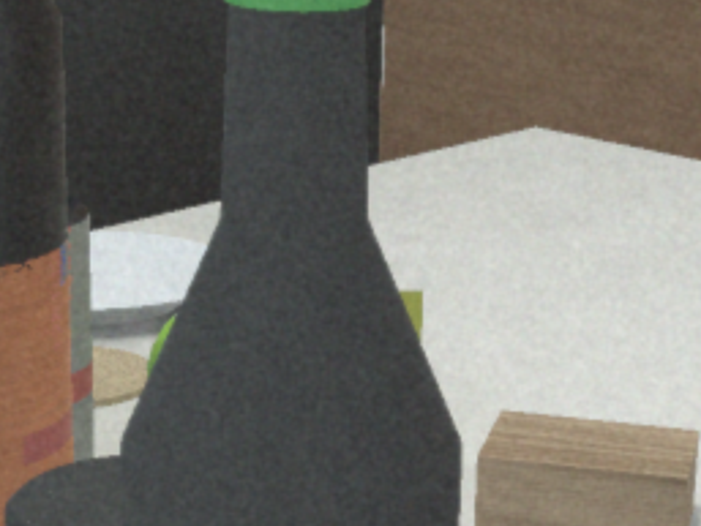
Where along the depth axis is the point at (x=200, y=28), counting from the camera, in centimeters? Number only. 160
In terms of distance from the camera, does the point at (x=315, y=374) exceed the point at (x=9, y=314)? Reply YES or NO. NO.
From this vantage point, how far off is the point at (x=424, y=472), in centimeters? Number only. 43
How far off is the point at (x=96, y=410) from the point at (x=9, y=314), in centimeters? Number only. 32
